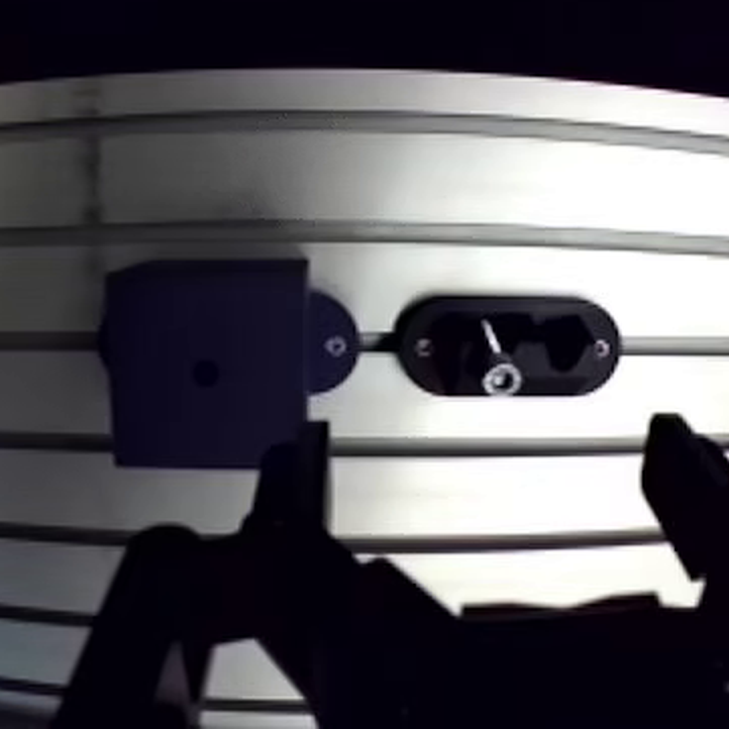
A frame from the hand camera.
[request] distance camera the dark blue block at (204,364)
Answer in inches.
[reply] approx. 11.1 inches
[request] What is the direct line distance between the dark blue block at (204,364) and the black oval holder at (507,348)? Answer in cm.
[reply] approx. 12.3 centimeters
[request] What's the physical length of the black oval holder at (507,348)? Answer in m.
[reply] approx. 0.112 meters
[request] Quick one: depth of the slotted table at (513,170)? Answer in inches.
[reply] approx. 13.4 inches
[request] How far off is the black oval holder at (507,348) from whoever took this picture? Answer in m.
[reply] approx. 0.316 meters
